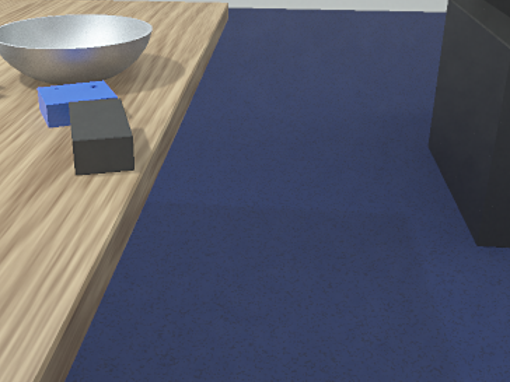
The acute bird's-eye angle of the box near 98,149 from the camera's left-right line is 74 degrees.
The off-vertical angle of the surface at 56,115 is 0 degrees.
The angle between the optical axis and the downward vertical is 64 degrees.
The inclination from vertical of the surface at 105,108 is 90 degrees.
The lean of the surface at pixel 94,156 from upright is 0 degrees.
